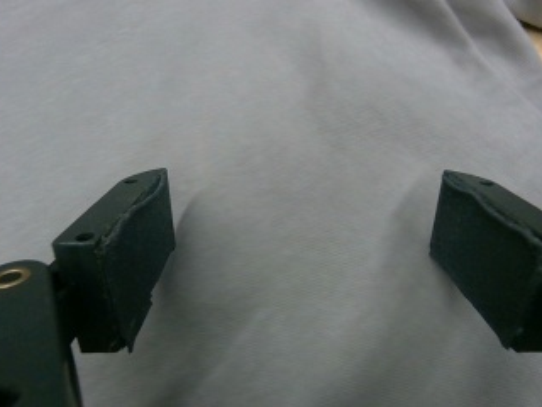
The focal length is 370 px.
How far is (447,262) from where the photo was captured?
10.8cm

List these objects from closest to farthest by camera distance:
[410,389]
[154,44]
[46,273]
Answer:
[46,273] → [410,389] → [154,44]

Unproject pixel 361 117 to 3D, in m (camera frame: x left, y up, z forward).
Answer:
(-0.041, 0.038, 0.163)

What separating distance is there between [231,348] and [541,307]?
83mm

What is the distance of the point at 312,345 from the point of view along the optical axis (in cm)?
12.6

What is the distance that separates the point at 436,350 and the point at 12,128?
0.621 ft

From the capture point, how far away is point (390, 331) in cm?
12.9

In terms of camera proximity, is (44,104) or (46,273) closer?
(46,273)

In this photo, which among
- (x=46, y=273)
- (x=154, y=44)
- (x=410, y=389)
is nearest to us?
(x=46, y=273)

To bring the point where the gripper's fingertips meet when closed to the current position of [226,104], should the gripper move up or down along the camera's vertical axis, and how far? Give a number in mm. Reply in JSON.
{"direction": "up", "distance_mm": 46}

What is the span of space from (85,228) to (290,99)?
11.4 cm

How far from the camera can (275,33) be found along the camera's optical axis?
182 mm

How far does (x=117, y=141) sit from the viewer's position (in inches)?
6.19

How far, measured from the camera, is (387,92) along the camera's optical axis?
168 mm

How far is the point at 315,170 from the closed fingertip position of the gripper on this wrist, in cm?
4.4

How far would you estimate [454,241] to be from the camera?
0.331 feet

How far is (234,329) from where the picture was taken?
122 mm

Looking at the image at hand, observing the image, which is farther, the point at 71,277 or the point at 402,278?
the point at 402,278

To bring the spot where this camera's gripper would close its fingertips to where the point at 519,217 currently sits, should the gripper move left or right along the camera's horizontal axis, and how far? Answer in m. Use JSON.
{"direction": "right", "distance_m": 0.042}

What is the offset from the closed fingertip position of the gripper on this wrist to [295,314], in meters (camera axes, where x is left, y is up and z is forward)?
(0.004, -0.037, 0.019)

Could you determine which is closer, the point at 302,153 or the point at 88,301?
the point at 88,301

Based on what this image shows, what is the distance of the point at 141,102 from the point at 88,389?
4.52 inches

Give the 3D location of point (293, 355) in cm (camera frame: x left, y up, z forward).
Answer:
(-0.8, -5.2, 12.5)

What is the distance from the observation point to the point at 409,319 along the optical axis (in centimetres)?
13.1

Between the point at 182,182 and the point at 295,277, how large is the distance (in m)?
0.057

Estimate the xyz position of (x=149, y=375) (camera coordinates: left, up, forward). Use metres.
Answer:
(0.036, -0.051, 0.109)

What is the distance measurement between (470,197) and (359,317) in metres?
0.059
